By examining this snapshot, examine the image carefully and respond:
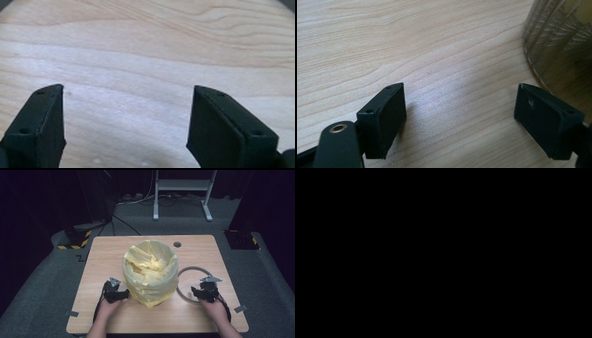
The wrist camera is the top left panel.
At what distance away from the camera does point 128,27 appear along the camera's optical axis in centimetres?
15.6

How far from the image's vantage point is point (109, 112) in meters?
0.131

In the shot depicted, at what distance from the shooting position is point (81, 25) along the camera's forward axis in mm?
152

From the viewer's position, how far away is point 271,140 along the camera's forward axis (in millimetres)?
72

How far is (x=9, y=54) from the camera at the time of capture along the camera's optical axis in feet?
0.453

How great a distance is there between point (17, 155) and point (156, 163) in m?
0.072

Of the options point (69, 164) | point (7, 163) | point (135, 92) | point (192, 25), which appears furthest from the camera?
point (192, 25)

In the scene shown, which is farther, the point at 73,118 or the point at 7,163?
the point at 73,118

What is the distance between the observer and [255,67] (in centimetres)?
15.4

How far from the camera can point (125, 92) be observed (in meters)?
0.137

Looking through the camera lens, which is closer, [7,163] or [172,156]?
[7,163]

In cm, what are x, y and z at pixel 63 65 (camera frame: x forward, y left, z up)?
(13.9, 4.2, 1.0)

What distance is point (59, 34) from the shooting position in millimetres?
148

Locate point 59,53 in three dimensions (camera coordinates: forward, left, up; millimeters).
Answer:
(142, 45, 16)

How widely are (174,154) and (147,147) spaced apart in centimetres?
1.2

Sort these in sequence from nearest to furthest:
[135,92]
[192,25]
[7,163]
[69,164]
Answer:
1. [7,163]
2. [69,164]
3. [135,92]
4. [192,25]

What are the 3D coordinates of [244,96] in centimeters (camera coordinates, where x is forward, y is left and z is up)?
(14.5, -4.6, -0.6)

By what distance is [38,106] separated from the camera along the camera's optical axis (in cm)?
7.8

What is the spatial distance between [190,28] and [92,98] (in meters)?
0.067

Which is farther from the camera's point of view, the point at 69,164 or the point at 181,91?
the point at 181,91

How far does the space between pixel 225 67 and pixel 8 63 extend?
0.110m

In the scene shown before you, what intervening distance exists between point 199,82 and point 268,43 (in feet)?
0.151

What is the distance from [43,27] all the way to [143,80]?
0.202 feet
